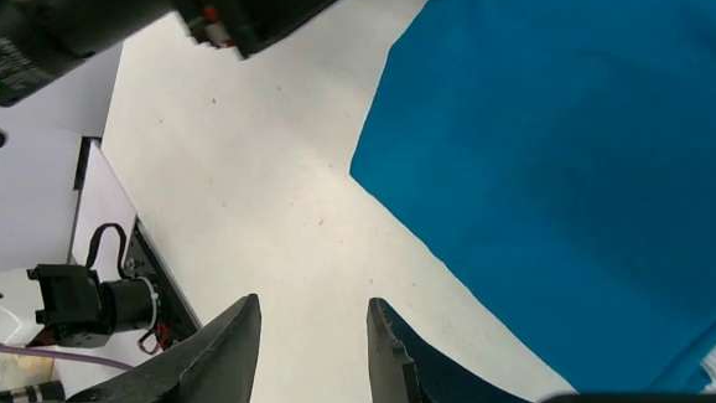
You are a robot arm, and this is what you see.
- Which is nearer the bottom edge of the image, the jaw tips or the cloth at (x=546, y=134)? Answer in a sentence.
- The jaw tips are nearer the bottom of the image than the cloth at (x=546, y=134).
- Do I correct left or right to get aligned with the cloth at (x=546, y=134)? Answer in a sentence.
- I'd say right.
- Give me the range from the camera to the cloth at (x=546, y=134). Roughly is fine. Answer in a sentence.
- That's 9 inches.
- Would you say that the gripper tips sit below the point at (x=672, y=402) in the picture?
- No.
